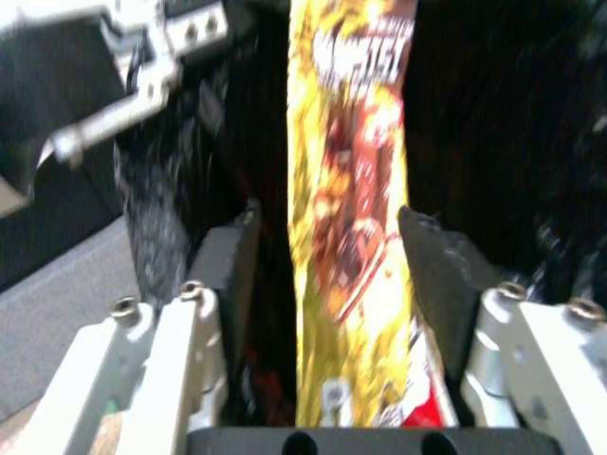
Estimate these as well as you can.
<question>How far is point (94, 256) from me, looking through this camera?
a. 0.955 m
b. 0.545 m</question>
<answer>b. 0.545 m</answer>
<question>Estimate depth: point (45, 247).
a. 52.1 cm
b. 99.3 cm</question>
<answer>a. 52.1 cm</answer>
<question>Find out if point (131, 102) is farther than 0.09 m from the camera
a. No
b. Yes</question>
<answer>b. Yes</answer>
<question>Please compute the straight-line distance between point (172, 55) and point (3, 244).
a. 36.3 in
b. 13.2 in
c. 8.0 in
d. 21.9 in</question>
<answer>d. 21.9 in</answer>
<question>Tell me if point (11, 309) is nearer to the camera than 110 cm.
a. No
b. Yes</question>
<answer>b. Yes</answer>
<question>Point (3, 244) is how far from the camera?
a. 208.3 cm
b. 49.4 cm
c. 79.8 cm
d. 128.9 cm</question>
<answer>b. 49.4 cm</answer>
